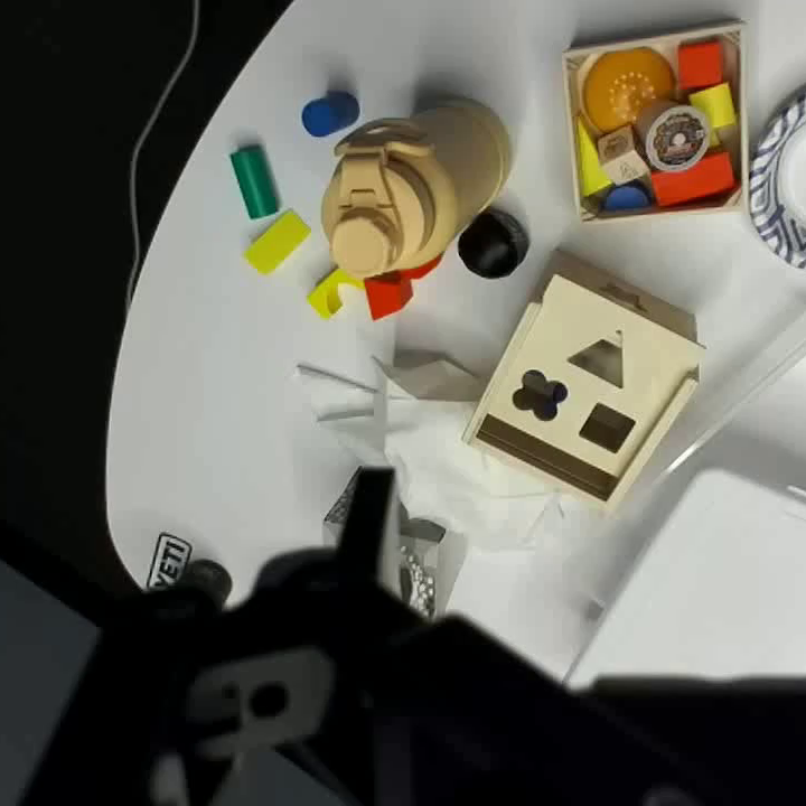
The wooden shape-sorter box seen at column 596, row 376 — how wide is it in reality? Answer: 14.0 cm
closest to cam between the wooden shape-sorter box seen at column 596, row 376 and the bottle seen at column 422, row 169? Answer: the bottle
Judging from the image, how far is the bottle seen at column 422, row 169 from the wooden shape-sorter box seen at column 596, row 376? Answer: 22.3 cm
